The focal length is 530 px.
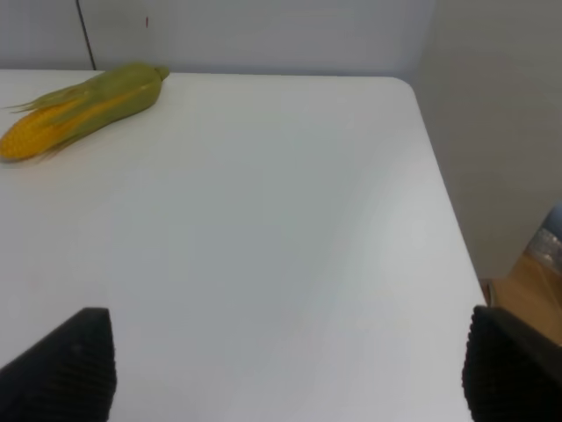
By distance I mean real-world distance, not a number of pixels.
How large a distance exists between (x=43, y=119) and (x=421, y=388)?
1.341ft

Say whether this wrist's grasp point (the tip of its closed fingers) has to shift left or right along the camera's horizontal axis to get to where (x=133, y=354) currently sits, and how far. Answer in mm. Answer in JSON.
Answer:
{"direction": "left", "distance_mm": 111}

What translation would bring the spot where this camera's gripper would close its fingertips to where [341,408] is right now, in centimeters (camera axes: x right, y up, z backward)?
(3.7, -10.1, -24.1)

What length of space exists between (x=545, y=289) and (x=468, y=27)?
3.353 feet

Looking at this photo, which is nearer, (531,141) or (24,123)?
(24,123)

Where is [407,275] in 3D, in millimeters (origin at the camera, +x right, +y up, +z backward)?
(106, -51, -438)

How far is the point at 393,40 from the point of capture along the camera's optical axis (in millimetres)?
638

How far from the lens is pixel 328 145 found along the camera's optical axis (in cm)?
55.2

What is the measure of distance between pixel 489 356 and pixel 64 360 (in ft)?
0.28

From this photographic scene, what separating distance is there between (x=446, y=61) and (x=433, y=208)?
1.249ft

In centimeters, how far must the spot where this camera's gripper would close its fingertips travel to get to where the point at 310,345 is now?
28.2

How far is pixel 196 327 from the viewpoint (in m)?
0.40

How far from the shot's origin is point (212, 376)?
1.232ft

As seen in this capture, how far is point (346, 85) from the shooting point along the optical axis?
2.063 feet

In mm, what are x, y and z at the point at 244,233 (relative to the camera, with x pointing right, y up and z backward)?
(-31, -17, -467)

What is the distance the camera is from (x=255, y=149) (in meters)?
0.55

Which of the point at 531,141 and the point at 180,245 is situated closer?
the point at 180,245

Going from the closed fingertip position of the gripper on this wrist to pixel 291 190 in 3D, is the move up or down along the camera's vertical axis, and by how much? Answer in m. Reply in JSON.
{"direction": "up", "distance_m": 0.053}

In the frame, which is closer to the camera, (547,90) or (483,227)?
(547,90)

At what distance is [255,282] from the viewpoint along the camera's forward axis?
43.1 cm

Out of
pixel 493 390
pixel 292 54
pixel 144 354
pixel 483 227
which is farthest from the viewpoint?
pixel 483 227

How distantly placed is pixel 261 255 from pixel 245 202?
65 mm

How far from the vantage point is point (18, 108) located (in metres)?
0.57

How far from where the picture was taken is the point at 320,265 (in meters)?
0.44

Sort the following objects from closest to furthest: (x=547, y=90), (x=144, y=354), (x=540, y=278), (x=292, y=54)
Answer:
(x=144, y=354), (x=292, y=54), (x=547, y=90), (x=540, y=278)

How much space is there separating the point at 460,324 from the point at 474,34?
503 millimetres

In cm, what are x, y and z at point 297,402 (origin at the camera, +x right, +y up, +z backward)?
(1.2, -12.8, -36.3)
